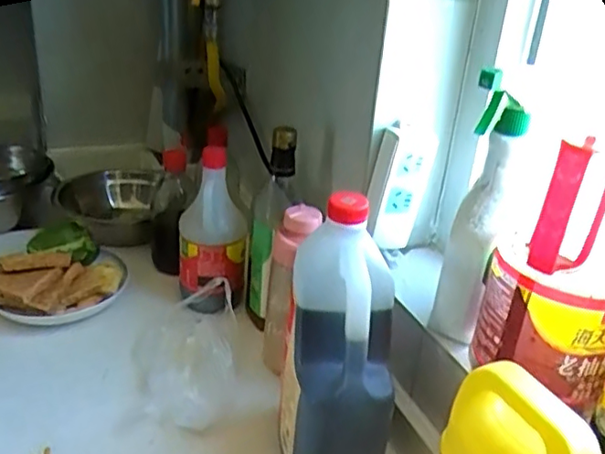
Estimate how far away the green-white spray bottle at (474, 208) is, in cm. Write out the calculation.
Edge pixels: (510, 73), (455, 341)
Physical size ≈ 23.7 cm
Apparent size = sqrt((510 - 455)^2 + (341 - 73)^2) = 274 px
Focal length ≈ 610 px
Depth = focal length * physical size / apparent size = 610 * 23.7 / 274 = 52.8 cm
